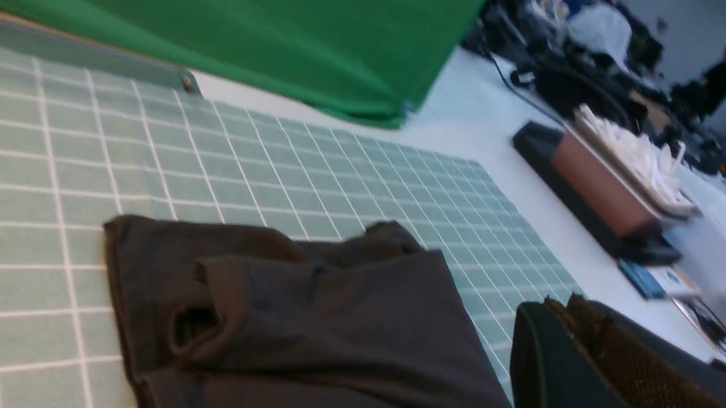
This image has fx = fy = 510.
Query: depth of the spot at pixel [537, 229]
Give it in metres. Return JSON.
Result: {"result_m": 0.917}
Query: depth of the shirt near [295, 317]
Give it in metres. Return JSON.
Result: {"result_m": 0.421}
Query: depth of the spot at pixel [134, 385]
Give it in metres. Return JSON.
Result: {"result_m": 0.366}
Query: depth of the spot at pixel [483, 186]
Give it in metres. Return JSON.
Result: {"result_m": 0.954}
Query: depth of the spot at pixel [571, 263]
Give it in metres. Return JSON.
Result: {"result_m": 0.874}
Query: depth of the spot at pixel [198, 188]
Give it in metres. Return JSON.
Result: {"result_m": 0.572}
